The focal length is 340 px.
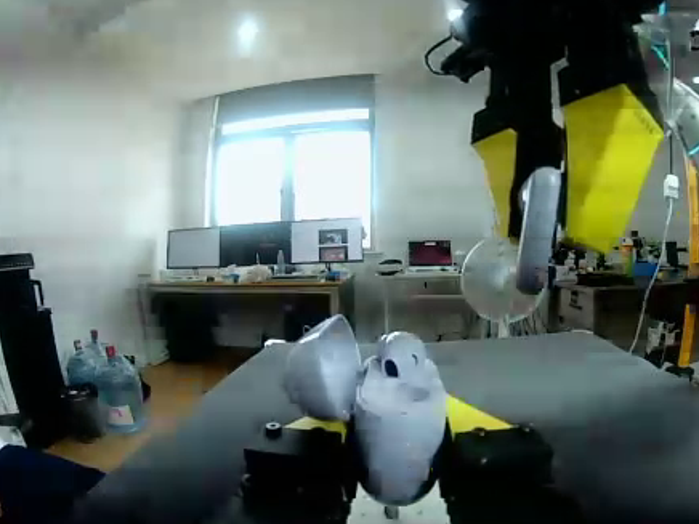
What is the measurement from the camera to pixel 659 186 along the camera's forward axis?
2107 mm

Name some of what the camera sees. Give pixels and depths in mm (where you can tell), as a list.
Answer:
- pale earbud [541, 221]: 68 mm
- pale case [401, 409]

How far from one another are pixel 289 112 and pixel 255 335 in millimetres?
2093

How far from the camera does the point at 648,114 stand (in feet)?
0.164

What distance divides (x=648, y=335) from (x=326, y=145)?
114.76 inches

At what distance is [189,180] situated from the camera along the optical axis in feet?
10.114

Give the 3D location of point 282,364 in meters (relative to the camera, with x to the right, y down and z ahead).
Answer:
(-0.117, 0.173, 0.553)

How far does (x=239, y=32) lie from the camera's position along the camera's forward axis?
201.7cm

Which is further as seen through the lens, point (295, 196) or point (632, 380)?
point (295, 196)

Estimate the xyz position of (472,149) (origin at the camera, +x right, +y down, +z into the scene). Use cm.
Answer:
(104.8, -99.5, 270.2)

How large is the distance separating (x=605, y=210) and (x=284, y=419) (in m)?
0.380

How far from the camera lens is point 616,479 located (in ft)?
0.534

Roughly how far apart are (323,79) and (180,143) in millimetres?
1537

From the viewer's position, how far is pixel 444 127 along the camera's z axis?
2.737 meters

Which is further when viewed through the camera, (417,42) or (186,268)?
(186,268)

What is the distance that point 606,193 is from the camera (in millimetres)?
58

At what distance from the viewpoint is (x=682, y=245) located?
1945 millimetres

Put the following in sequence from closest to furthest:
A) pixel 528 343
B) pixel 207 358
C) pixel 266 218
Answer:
pixel 528 343
pixel 207 358
pixel 266 218
